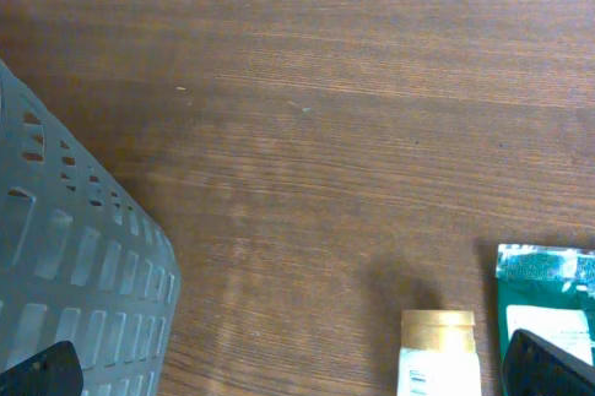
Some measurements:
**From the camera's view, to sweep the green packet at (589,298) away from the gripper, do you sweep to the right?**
yes

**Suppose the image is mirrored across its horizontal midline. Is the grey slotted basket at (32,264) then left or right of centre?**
left

